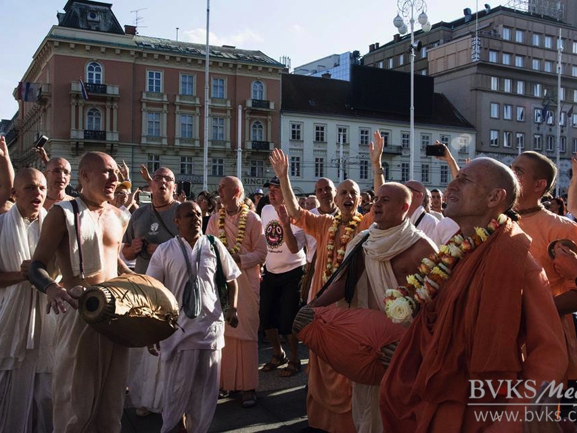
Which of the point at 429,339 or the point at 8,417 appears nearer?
the point at 429,339

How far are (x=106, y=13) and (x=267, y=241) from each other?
4388 cm

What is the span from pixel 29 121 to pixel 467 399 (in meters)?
59.5

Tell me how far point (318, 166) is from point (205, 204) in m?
41.0

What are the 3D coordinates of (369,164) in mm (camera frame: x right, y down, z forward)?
(7469, -4760, 53498)

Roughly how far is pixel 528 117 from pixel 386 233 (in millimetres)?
62848

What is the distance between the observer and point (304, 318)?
4089 millimetres

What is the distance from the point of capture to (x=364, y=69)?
52632 mm

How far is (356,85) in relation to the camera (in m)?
52.2

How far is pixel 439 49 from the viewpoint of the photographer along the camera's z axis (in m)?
62.6

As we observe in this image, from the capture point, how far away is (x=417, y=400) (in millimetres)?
2890

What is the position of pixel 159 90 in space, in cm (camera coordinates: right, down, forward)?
(-1030, -1006, 4686)

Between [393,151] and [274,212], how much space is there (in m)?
47.0

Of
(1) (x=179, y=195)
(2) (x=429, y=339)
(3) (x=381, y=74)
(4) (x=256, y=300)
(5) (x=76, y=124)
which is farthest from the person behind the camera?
(3) (x=381, y=74)

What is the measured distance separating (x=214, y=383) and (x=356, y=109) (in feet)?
164

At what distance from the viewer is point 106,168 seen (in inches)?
173

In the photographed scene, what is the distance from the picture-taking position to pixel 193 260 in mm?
5015

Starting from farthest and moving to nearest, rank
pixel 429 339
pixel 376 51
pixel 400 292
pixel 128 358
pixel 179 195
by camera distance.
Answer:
pixel 376 51
pixel 179 195
pixel 128 358
pixel 400 292
pixel 429 339

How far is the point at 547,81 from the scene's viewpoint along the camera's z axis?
208ft

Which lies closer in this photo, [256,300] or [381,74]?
[256,300]

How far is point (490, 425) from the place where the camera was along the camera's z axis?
2718mm

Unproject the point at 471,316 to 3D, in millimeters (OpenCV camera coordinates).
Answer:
(860, 468, 2721)

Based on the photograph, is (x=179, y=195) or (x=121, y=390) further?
(x=179, y=195)
